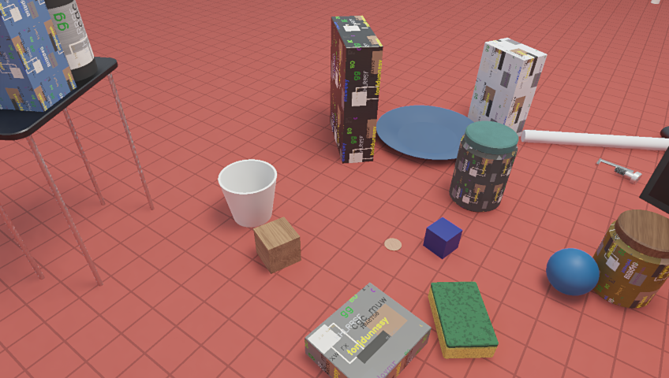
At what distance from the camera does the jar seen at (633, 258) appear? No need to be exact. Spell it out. twenty-one inches
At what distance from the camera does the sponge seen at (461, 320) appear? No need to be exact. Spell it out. twenty inches
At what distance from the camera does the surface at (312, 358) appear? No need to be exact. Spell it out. twenty inches
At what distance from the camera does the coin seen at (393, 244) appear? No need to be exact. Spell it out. twenty-six inches
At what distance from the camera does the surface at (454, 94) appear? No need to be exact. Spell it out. forty-two inches
